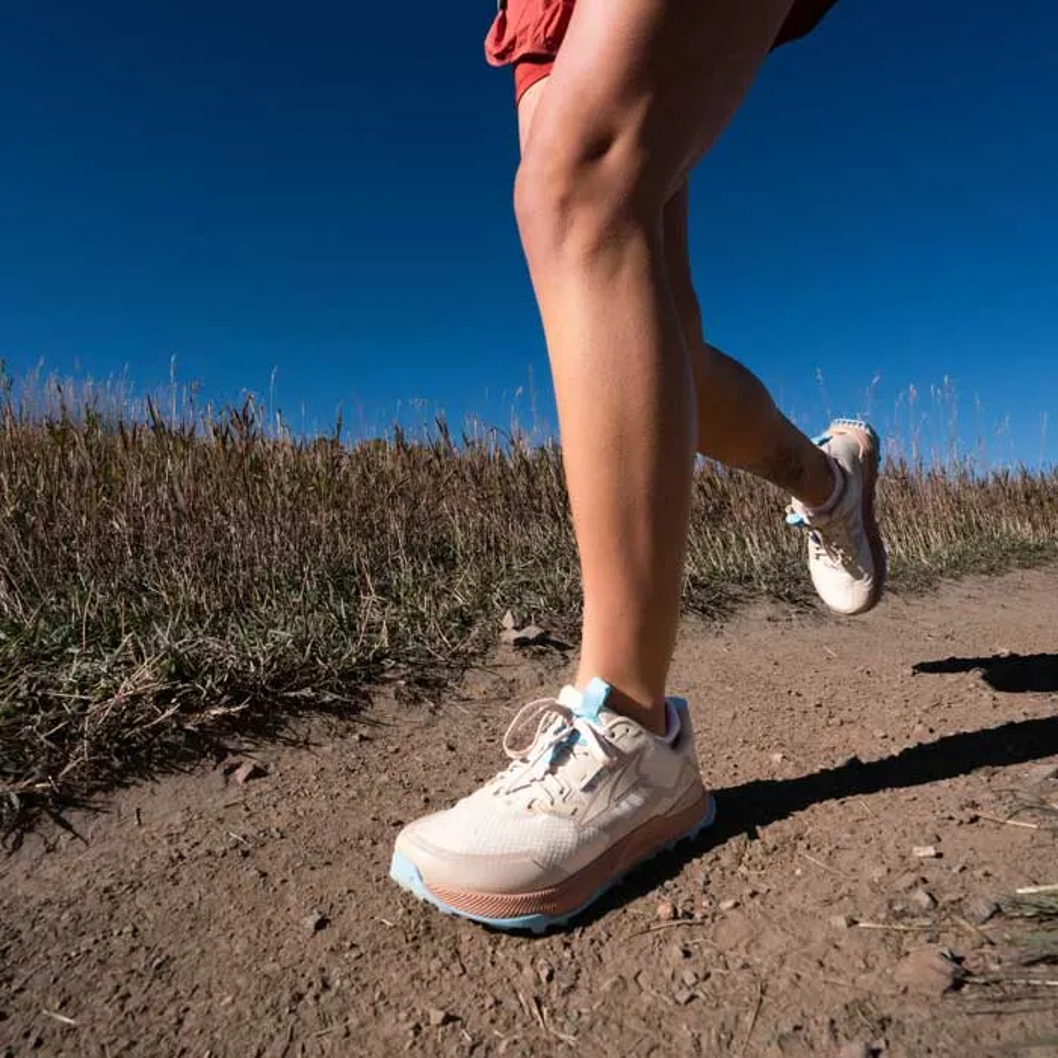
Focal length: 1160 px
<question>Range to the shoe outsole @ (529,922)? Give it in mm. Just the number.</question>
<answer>842</answer>
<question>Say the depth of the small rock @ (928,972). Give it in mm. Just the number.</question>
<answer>733</answer>
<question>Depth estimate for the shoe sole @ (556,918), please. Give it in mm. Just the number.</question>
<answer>847</answer>
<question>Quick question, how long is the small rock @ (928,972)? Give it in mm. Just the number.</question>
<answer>42</answer>
